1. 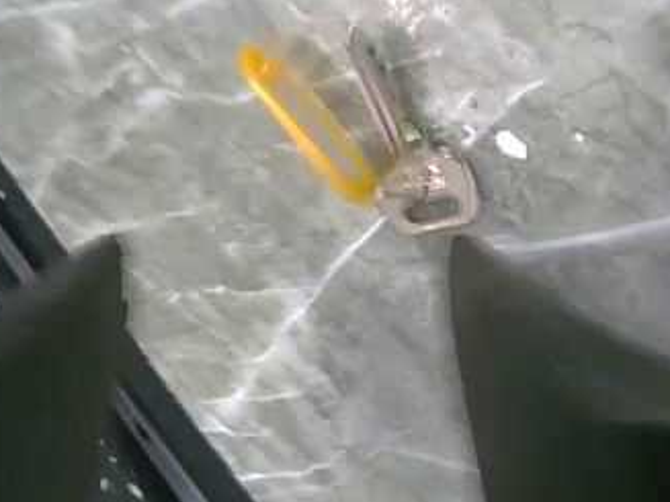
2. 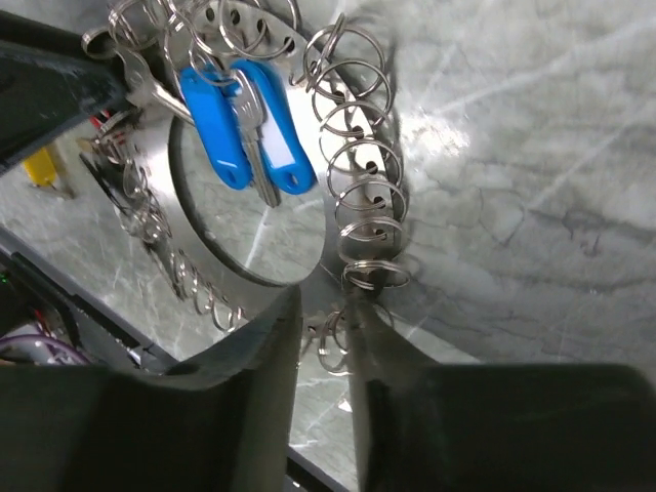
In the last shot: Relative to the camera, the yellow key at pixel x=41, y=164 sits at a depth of 26 cm.
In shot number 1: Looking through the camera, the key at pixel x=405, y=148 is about 20 cm away.
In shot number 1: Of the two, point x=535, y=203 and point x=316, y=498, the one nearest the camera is point x=535, y=203.
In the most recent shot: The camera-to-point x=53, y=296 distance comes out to 41 cm.
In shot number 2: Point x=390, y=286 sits 14 cm from the camera.
